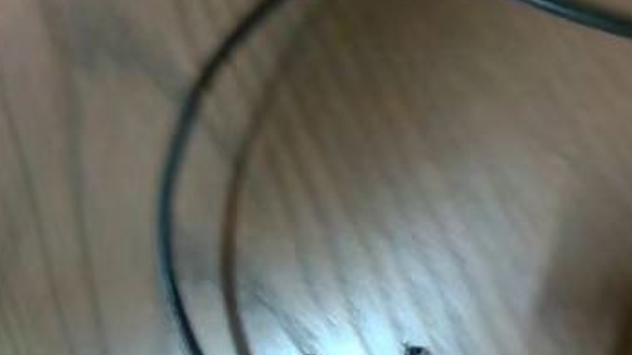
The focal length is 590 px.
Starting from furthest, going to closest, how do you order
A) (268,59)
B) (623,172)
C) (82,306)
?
(82,306) > (268,59) > (623,172)

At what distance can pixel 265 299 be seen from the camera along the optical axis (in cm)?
17.5

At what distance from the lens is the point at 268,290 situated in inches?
6.87

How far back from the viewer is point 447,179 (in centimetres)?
15.6

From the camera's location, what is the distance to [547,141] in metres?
0.147

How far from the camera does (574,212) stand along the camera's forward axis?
143mm

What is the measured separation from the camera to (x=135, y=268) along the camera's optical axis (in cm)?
19.4

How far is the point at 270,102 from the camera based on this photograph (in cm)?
18.0

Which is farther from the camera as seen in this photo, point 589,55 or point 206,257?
point 206,257

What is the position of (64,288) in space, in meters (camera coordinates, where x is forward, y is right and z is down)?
(0.206, -0.086, 0.038)

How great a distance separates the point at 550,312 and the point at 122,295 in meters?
0.133

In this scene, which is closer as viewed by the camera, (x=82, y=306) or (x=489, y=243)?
(x=489, y=243)

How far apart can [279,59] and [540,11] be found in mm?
75

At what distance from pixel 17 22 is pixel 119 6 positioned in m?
0.048

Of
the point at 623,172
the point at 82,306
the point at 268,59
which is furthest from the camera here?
the point at 82,306

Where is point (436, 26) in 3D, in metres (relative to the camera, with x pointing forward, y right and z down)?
(0.161, 0.033, -0.041)

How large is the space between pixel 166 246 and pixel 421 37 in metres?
0.101

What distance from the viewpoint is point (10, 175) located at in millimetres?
221

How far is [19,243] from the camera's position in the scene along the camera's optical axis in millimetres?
216

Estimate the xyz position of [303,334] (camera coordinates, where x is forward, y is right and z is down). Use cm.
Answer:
(16.9, -0.3, 4.5)

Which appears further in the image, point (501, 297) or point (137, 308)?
point (137, 308)

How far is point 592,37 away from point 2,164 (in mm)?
202

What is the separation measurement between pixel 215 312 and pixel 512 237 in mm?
91
